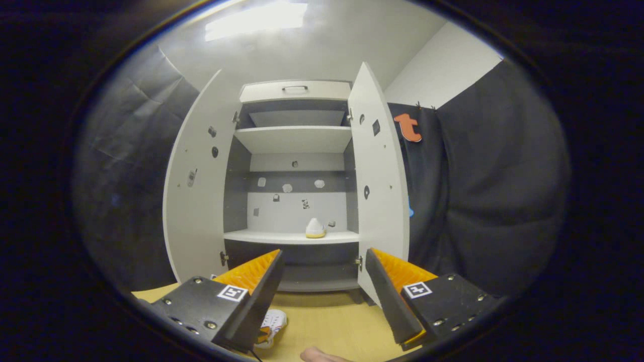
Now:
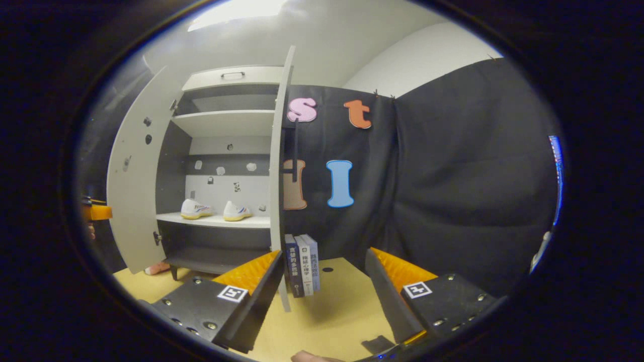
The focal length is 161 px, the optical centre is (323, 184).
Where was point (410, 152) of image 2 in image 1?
[458, 162]
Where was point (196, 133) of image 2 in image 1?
[257, 150]
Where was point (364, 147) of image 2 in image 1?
[418, 160]
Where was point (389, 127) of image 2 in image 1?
[436, 139]
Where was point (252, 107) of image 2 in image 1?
[313, 123]
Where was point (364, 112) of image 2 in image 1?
[413, 126]
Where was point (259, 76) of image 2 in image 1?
[322, 91]
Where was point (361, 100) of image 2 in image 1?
[408, 113]
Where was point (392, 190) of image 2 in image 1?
[446, 200]
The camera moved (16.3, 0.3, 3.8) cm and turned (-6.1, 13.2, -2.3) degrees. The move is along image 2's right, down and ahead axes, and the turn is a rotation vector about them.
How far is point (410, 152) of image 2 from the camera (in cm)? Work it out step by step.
In image 1: (458, 162)
Lens distortion: too large to triangulate
Depth by eye ≈ 94.2 cm
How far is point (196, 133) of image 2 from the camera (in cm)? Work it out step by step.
In image 1: (257, 150)
Lens distortion: too large to triangulate
Depth by eye ≈ 60.3 cm
